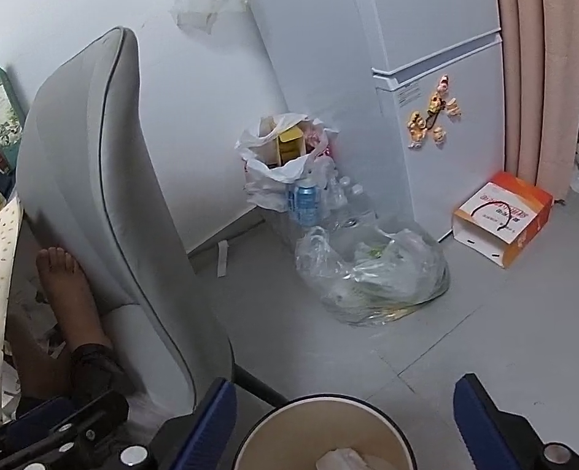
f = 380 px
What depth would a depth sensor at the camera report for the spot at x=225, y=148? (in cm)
123.9 cm

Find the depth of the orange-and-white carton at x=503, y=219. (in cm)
94.1 cm

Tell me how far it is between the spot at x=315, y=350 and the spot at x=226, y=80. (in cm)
85.8 cm

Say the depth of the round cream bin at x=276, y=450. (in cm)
49.2 cm

